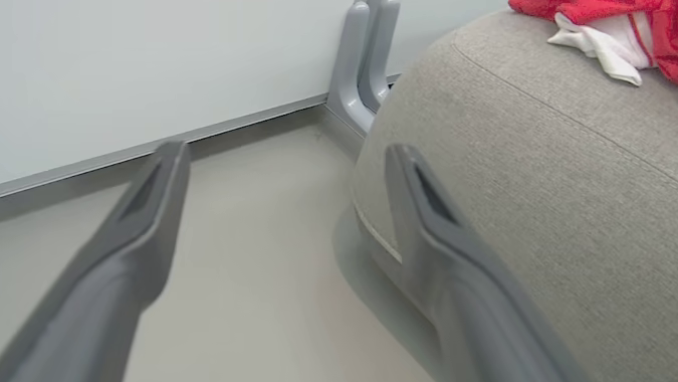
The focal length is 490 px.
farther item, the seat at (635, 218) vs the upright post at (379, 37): The upright post.
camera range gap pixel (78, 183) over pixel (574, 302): 23.4 cm.
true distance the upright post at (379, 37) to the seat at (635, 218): 51.4 cm.
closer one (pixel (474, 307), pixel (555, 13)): Pixel (474, 307).
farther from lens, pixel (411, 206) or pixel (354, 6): Pixel (354, 6).
